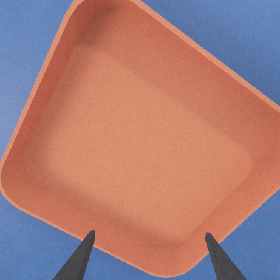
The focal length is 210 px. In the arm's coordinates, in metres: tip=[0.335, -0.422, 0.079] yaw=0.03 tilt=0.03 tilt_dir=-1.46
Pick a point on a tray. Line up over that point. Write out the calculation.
Tray: at (144, 140)
Where the gripper would land: (149, 150)
Offset right in the picture ≈ -0.006 m
Offset up in the picture ≈ 0.013 m
Picture right, in the arm's axes = (cos(yaw), sin(yaw)) = (cos(0.03), sin(0.03)) = (1.000, 0.030)
Picture up, in the arm's axes = (-sin(yaw), cos(yaw)) = (-0.030, 1.000)
Move = offset right * picture right + offset up * picture up = -0.006 * (1.000, 0.030) + 0.013 * (-0.030, 1.000) = (-0.006, 0.013) m
Target = tip + move = (0.335, -0.422) + (-0.006, 0.013) = (0.329, -0.409) m
Length of the move = sqrt((-0.006)^2 + 0.013^2) = 0.014 m
Lined up before moving (within 0.02 m)? 0.014 < 0.02, so yes
